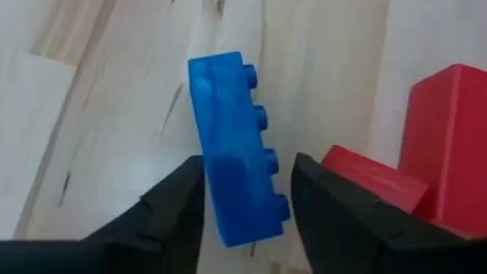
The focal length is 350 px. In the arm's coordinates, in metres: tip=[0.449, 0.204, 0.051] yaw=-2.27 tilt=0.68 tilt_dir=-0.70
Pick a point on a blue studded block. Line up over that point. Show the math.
Blue studded block: at (238, 147)
Where the gripper would land: (245, 174)
Error right in the picture ≈ -0.003 m
Error up in the picture ≈ 0.008 m
Picture right, in the arm's axes = (cos(yaw), sin(yaw)) = (cos(-2.27), sin(-2.27)) = (-0.644, -0.765)
Picture up, in the arm's axes = (-sin(yaw), cos(yaw)) = (0.765, -0.644)
Move = error right × picture right + error up × picture up = -0.003 × (-0.644, -0.765) + 0.008 × (0.765, -0.644) = (0.008, -0.003) m
Goal = tip + move = (0.449, 0.204) + (0.008, -0.003) = (0.457, 0.201) m
Distance to move = √(0.008² + (-0.003)²) = 0.009 m
Lined up to begin with (within 0.02 m)? 0.009 < 0.02, so yes
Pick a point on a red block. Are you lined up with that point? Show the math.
Red block: at (467, 147)
Where the gripper would land: (245, 174)
Error right in the picture ≈ 0.080 m
Error up in the picture ≈ 0.010 m
Picture right, in the arm's axes = (cos(yaw), sin(yaw)) = (cos(-2.27), sin(-2.27)) = (-0.644, -0.765)
Picture up, in the arm's axes = (-sin(yaw), cos(yaw)) = (0.765, -0.644)
Move = error right × picture right + error up × picture up = 0.080 × (-0.644, -0.765) + 0.010 × (0.765, -0.644) = (-0.044, -0.068) m
Goal = tip + move = (0.449, 0.204) + (-0.044, -0.068) = (0.405, 0.136) m
Distance to move = √((-0.044)² + (-0.068)²) = 0.081 m
Lined up (within 0.02 m)? 0.081 ≥ 0.02, so no
